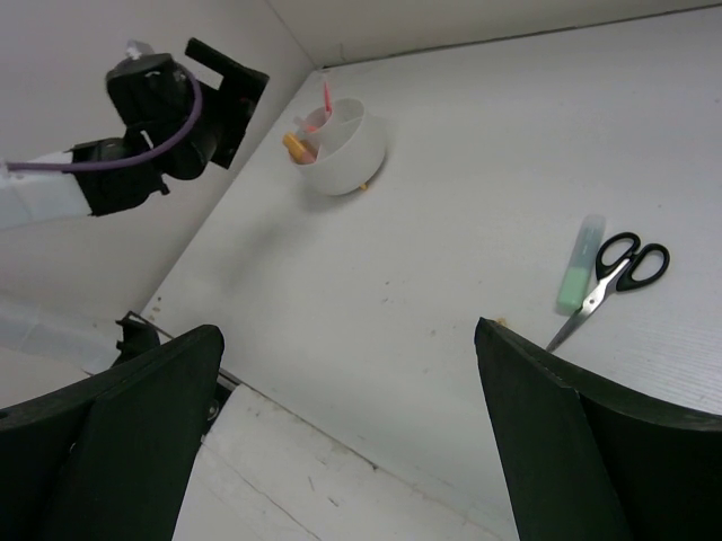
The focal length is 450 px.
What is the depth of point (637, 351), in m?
0.407
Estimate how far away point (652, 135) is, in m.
0.517
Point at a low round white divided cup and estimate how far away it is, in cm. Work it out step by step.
Location: (350, 143)
Edge pixels: (306, 179), (370, 115)
Span in the image = sqrt((370 - 306)**2 + (179 - 115)**2) = 91 px
Real span ~ 14.2 cm
Distance = focal length * real span / span in the image = 450 * 14.2 / 91 = 70.2 cm
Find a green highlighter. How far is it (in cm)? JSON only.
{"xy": [575, 284], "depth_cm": 45.6}
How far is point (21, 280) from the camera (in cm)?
75.4
